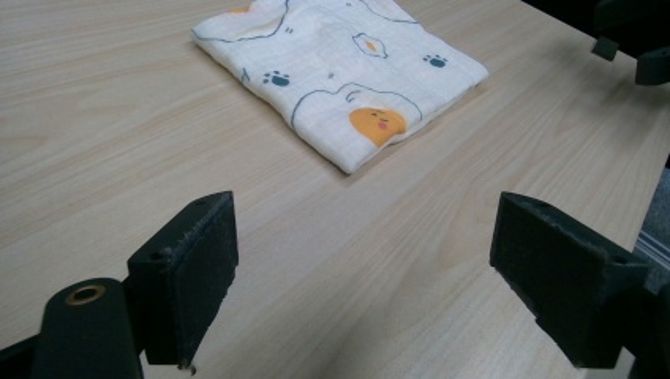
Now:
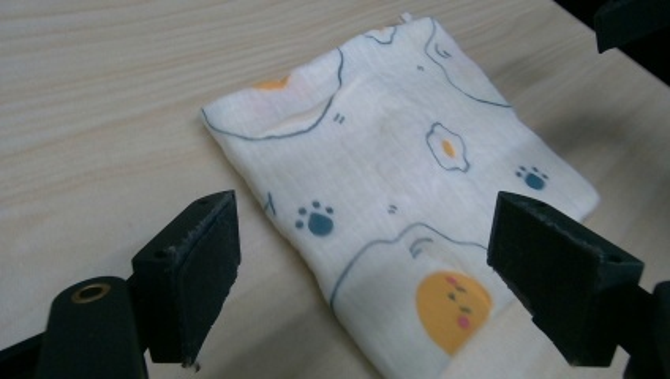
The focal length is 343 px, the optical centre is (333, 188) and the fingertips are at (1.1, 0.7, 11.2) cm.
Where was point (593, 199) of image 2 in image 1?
[484, 73]
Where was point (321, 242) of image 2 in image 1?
[281, 88]
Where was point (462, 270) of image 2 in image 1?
[383, 106]
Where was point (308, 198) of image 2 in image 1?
[271, 69]
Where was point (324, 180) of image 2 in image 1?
[281, 61]
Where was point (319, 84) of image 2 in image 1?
[272, 9]
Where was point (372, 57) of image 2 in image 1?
out of view
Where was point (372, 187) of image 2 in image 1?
[315, 63]
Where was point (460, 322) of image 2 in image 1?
[380, 126]
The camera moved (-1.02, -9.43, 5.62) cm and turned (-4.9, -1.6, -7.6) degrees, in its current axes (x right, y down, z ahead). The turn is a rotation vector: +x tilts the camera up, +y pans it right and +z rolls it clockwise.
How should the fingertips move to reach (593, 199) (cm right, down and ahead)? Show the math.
In image 1: (484, 73)
Lens distortion: small
Without the rotation = (484, 73) rotated by (4.9, 1.6, 7.6) degrees = (517, 61)
Disparity in y = 61 - 199 = -138 px
Pixels from centre = 61 - 188 = -127 px
Depth = (focal length * move down - pixels from centre * move ahead) / disparity = (343 * (-9.43) - (-127) * 5.62) / (-138) = (-3234.49 - (-713.74)) / (-138) = -2520.75 / (-138) = 18.3 cm
Right of the camera = (x - centre x) * depth / focal length = (593 - 333) * 18.3 / 343 = 13.9 cm
Down from the camera = (y - centre y) * depth / focal length = (199 - 188) * 18.3 / 343 = 0.6 cm
From the fingertips = (right, down, depth) - fingertips = (13.9, 0.6, 18.3) - (1.1, 0.7, 11.2) = (12.8, -0.1, 7.1) cm
If I closed now, would that point be between the fingertips? no
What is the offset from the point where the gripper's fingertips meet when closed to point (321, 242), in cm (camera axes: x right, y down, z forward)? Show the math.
In image 1: (281, 88)
Lens distortion: small
Without the rotation = (281, 88) rotated by (4.9, 1.6, 7.6) degrees = (305, 50)
Disparity in y = 50 - 242 = -192 px
Pixels from centre = 50 - 188 = -138 px
Depth = (focal length * move down - pixels from centre * move ahead) / disparity = (343 * (-9.43) - (-138) * 5.62) / (-192) = (-3234.49 - (-775.56)) / (-192) = -2458.93 / (-192) = 12.8 cm
Right of the camera = (x - centre x) * depth / focal length = (321 - 333) * 12.8 / 343 = -0.4 cm
Down from the camera = (y - centre y) * depth / focal length = (242 - 188) * 12.8 / 343 = 2.0 cm
From the fingertips = (right, down, depth) - fingertips = (-0.4, 2.0, 12.8) - (1.1, 0.7, 11.2) = (-1.5, 1.3, 1.6) cm
If I closed now, would that point be between the fingertips? maybe
